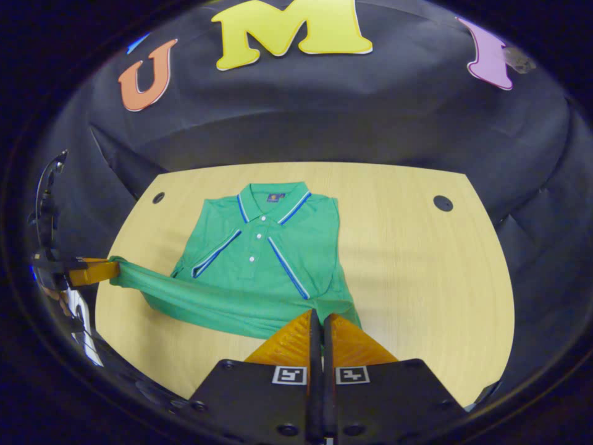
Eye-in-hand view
Query: How far is the shirt seen at [259, 259] from me, looking through this camera? Give it in millimetres. Roughly is fine.
Result: 363
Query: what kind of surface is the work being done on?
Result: light wood-look tabletop
Query: Judging by depth only, is point [339, 86] nearer to the viewer than point [459, 166]?
Result: Yes.
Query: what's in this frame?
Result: A green short-sleeved polo shirt is partly folded on a table, with a gripper at its bottom hem, another gripper holding the fabric at the left, and colorful letters on a dark backdrop behind.
